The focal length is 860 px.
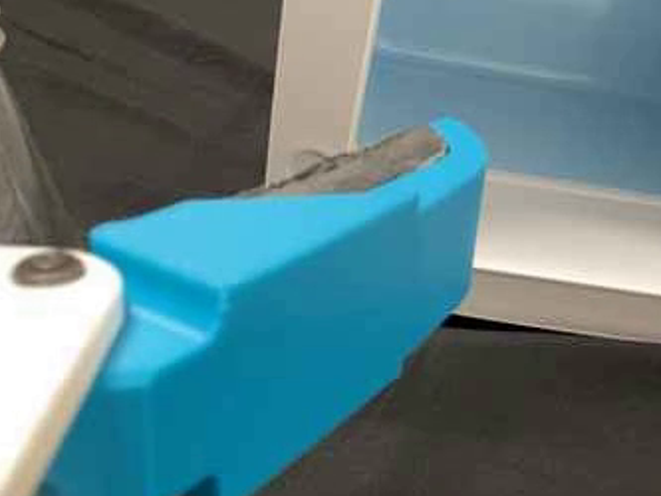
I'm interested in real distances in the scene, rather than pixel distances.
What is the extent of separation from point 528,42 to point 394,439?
27.4 cm

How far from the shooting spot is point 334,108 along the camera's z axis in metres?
0.317

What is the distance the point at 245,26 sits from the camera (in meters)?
0.597

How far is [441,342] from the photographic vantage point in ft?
1.163

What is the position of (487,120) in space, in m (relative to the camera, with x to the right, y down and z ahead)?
(0.083, -0.068, 0.461)

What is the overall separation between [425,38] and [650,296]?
21.5 centimetres

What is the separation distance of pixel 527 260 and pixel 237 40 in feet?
0.968

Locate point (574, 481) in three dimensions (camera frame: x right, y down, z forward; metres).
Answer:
(0.087, 0.084, 0.305)

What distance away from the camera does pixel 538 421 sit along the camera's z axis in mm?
326

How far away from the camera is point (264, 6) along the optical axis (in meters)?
0.626

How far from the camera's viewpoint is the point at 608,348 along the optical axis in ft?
1.192

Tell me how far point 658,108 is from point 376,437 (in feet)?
0.969

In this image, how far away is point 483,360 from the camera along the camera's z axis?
349mm

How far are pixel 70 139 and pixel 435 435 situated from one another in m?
0.254

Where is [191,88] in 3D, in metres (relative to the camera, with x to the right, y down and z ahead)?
(-0.081, -0.094, 0.516)

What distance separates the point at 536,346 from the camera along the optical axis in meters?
0.359

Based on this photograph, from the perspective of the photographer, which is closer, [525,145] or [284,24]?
[284,24]

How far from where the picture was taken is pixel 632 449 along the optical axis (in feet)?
1.049

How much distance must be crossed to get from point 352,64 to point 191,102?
21.6 cm
